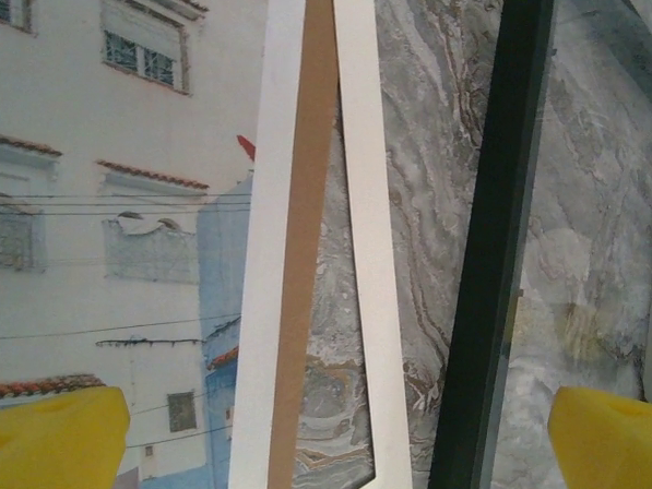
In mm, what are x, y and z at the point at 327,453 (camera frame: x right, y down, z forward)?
(1, 93, 188)

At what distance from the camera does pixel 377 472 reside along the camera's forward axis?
0.206m

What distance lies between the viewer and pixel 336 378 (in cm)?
19.0

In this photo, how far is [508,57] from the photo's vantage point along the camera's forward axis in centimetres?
25.1

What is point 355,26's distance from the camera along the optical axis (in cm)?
18.9

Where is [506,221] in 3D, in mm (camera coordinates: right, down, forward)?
(97, -13, 230)

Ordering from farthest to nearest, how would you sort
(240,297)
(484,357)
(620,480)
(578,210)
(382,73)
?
(578,210) > (484,357) > (382,73) > (240,297) > (620,480)

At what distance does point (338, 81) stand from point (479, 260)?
124 millimetres

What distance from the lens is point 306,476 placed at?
0.181 metres

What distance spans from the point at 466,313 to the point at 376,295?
2.59 inches

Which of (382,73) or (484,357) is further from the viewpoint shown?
(484,357)

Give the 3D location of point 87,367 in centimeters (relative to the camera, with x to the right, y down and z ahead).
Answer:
(-7.2, 3.7, 12.9)

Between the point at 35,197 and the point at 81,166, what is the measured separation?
0.59 inches

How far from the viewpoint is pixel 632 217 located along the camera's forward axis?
39.9cm

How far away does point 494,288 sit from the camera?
22.8 centimetres

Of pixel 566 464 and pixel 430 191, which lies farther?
pixel 430 191

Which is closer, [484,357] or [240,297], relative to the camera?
[240,297]

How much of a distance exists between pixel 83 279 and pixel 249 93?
8.6 centimetres

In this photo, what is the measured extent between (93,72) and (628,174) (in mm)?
437

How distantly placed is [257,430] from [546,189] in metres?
0.251

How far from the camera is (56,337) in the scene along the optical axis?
124 mm

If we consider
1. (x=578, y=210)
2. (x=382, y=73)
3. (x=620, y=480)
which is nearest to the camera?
(x=620, y=480)

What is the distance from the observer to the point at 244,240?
0.524 ft
